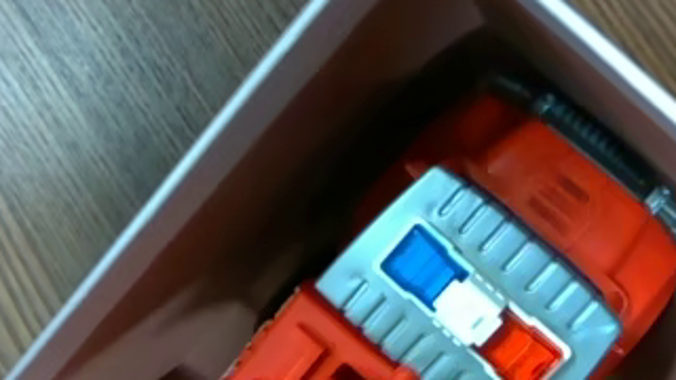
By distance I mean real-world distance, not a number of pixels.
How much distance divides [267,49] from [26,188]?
0.293 feet

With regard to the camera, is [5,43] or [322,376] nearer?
[322,376]

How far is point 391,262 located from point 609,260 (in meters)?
0.04

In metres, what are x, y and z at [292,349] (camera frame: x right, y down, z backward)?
(-0.007, 0.026, -0.110)

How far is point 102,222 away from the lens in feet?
0.67

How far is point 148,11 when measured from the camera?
0.19m

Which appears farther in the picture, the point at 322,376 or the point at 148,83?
the point at 148,83

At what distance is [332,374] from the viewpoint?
0.359 feet

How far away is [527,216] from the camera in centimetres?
10.9

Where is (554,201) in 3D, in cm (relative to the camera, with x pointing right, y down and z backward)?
(3.5, 0.2, -11.0)

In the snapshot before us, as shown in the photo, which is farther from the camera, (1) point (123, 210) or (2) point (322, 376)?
(1) point (123, 210)

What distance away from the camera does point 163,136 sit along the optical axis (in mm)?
195

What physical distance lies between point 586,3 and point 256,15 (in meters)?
0.08

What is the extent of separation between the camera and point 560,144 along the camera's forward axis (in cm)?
11.3

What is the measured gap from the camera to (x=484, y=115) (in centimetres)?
11.8

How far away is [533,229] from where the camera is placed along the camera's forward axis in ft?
0.35

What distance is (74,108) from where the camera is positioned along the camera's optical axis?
0.666 ft

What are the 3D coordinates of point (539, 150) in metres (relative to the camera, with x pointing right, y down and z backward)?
(0.033, -0.006, -0.113)

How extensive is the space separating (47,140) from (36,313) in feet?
0.18

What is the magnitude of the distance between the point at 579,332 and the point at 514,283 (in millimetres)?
12
